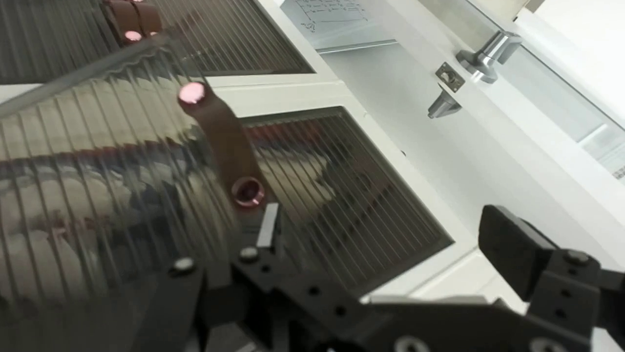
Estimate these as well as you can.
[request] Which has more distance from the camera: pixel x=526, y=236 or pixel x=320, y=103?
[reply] Pixel x=320, y=103
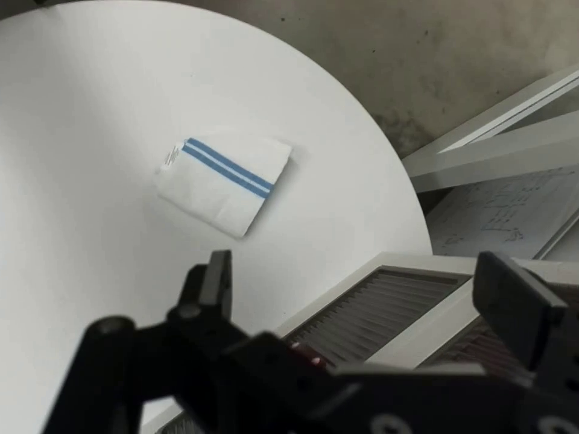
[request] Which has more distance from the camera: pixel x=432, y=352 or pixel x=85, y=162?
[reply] Pixel x=85, y=162
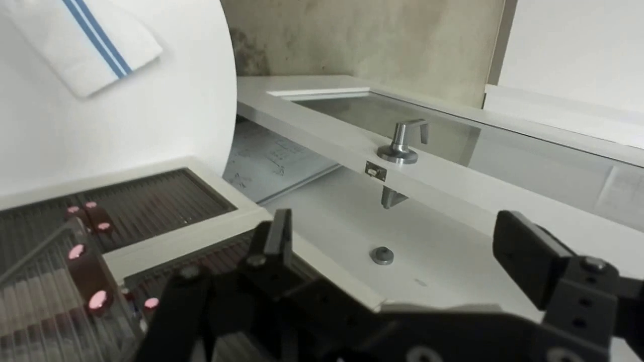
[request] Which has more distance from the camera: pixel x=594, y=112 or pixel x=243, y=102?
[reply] Pixel x=594, y=112
